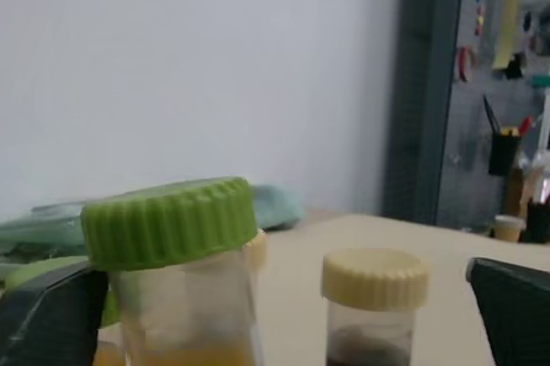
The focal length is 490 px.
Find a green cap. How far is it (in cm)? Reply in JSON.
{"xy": [183, 222], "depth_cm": 8.0}
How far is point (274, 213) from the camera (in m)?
0.736
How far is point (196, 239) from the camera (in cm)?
8.1
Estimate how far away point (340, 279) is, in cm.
15.4
